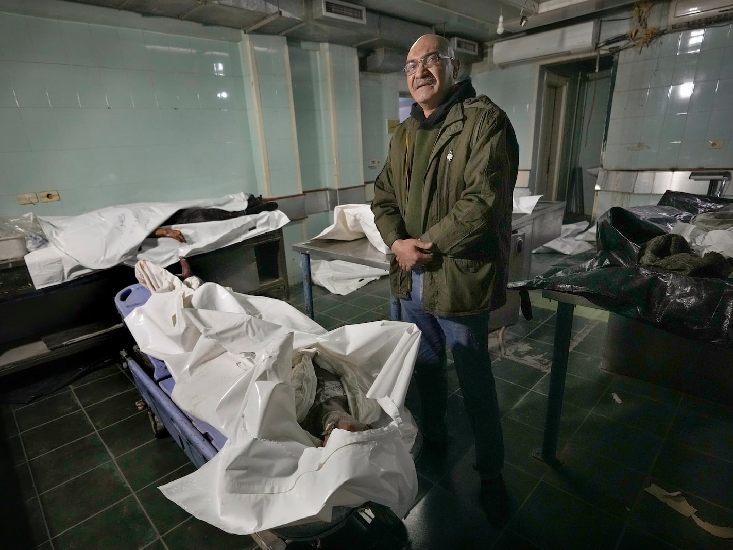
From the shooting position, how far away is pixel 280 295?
4.00m

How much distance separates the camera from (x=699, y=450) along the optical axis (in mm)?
1794

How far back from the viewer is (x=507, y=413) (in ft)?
7.00

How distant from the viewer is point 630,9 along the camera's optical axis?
394cm

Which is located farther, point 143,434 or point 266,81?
point 266,81

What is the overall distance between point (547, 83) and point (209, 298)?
5378 millimetres

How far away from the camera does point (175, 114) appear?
135 inches

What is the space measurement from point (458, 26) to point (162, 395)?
457cm

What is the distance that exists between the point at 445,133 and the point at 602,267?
2.81 ft

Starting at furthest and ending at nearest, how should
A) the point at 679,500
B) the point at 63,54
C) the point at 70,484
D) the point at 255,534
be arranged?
the point at 63,54 > the point at 70,484 > the point at 679,500 > the point at 255,534

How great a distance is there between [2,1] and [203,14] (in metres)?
1.18

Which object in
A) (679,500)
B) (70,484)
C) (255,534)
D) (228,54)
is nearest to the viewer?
(255,534)

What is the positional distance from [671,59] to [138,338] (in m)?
5.19

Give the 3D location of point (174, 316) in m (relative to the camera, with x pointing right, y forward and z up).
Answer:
(-0.77, 1.62, -0.17)

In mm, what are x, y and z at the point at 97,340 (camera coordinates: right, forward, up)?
(-1871, 2843, -456)

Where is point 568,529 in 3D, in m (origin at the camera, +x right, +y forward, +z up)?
(0.76, 1.48, -0.96)

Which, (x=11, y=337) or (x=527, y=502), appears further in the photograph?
(x=11, y=337)

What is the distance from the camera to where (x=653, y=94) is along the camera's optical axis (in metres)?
4.10

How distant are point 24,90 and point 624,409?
13.9 feet

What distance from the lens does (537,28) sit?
4571mm

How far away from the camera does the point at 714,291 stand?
1263 mm

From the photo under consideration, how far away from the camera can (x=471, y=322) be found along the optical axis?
4.86ft

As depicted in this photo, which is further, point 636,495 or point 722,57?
point 722,57
